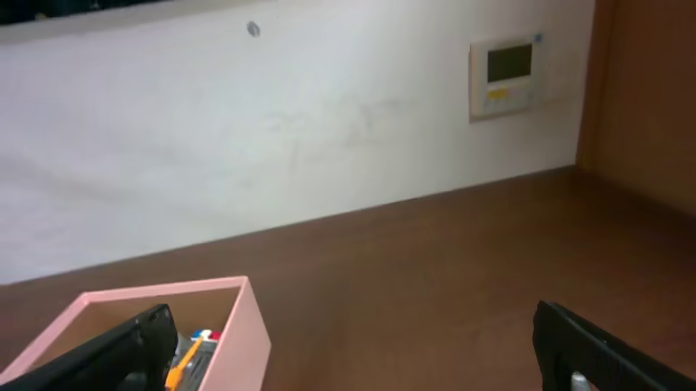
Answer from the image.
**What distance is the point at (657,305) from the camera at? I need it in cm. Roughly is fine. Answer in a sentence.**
Measured from the camera, the point at (657,305) is 38 centimetres away.

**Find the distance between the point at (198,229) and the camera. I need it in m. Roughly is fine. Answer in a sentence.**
From the lens, the point at (198,229) is about 0.64 metres away.

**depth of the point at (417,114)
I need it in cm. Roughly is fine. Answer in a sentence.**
In camera coordinates, the point at (417,114) has a depth of 62 centimetres.

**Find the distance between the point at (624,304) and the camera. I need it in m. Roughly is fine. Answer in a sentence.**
Along the camera's viewing axis, the point at (624,304) is 0.38 metres out.

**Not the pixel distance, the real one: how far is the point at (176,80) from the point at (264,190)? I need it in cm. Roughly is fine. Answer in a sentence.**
As the crow flies, the point at (176,80) to the point at (264,190) is 22 centimetres.

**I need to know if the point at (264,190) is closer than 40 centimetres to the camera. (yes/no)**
No

